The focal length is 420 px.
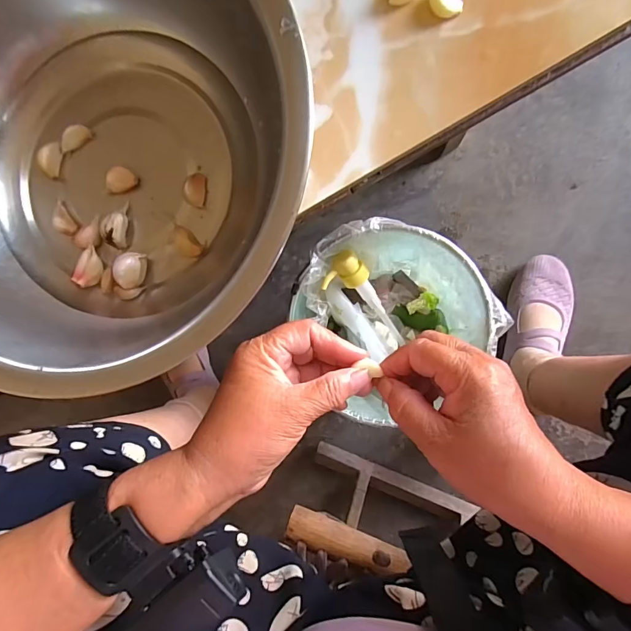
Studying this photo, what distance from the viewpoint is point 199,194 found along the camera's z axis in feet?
0.985

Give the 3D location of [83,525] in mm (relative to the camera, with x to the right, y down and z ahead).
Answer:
(-121, 109, 213)

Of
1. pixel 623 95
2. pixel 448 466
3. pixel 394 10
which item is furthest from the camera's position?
pixel 623 95

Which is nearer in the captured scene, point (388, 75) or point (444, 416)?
point (444, 416)

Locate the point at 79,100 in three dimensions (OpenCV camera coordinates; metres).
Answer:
(-0.172, -0.157, 0.308)

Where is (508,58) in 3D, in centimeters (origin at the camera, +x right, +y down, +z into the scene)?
(12.9, -17.1, 28.8)

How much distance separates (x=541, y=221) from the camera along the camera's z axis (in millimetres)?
643

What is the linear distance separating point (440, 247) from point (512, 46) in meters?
0.199

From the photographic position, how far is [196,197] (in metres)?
0.299

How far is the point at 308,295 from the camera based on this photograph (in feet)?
1.557

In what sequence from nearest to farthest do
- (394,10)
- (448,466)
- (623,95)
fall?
(448,466) → (394,10) → (623,95)

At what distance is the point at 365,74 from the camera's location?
29.8 centimetres

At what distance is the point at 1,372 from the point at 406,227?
0.373 meters

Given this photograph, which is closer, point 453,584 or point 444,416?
point 444,416

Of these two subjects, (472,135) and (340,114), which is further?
(472,135)

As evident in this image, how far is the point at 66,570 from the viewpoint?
0.670 feet

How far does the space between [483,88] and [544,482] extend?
9.85 inches

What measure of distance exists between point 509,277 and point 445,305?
0.151m

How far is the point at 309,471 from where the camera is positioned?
67.8cm

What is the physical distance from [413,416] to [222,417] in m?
0.108

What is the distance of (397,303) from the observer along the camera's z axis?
60.0cm

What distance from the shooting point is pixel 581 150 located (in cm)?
64.1

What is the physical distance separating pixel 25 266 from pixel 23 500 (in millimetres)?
165
